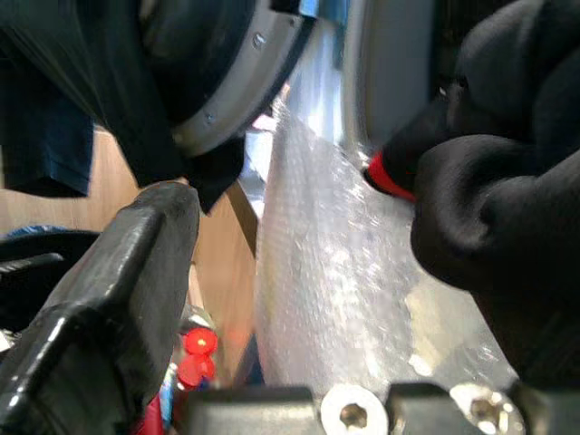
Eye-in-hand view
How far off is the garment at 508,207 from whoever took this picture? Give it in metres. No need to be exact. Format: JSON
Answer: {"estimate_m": 0.06}
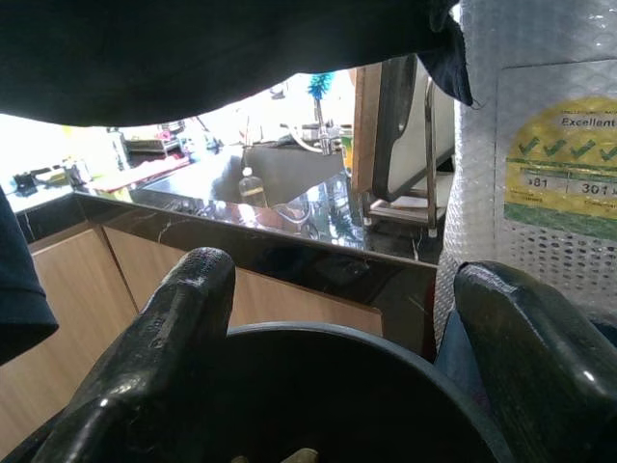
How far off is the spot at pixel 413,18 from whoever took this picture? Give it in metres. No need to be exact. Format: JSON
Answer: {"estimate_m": 0.17}
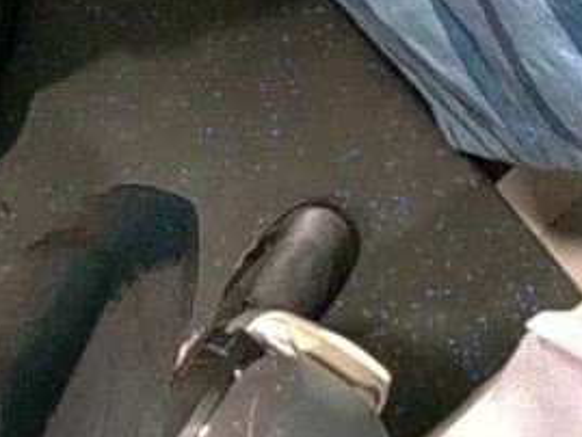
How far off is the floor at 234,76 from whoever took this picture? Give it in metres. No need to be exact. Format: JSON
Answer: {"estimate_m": 0.63}
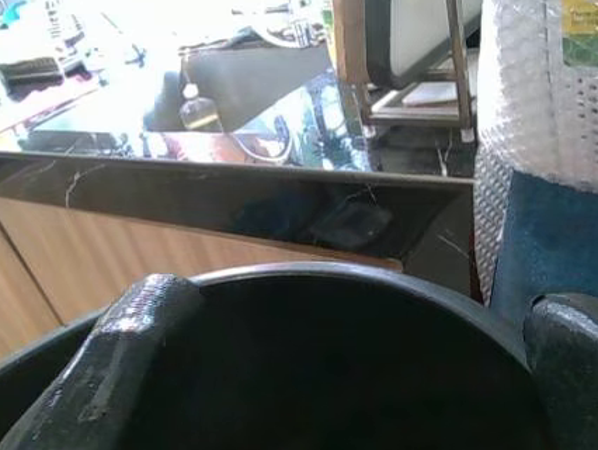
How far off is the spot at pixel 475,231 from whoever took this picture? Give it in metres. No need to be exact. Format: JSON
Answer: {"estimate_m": 0.45}
